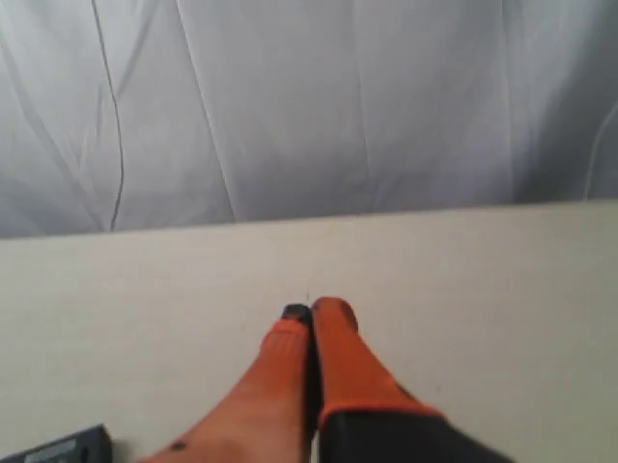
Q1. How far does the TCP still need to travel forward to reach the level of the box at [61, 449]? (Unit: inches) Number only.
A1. 7.6

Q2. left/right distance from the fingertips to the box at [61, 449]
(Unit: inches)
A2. 7.7 left

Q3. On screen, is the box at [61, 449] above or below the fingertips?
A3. below

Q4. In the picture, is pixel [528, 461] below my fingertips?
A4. yes

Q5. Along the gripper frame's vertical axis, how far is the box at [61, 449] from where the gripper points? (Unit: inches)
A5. 9.3 down

